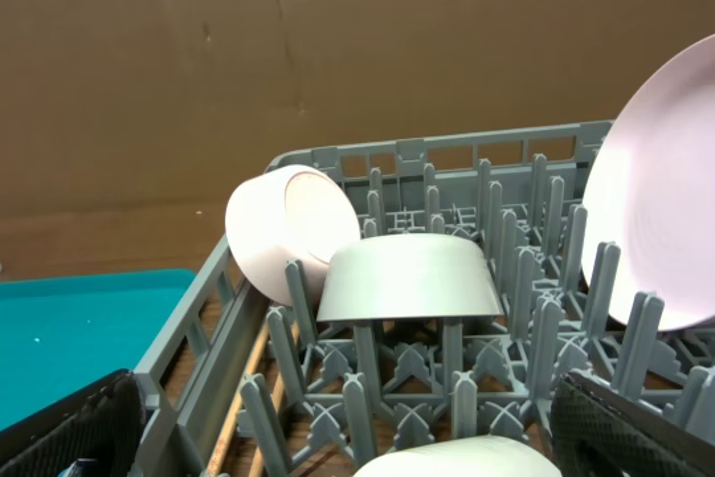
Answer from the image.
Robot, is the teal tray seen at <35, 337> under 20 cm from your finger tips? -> nope
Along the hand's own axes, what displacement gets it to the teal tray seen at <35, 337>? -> left 30.6 cm; down 19.2 cm; forward 26.6 cm
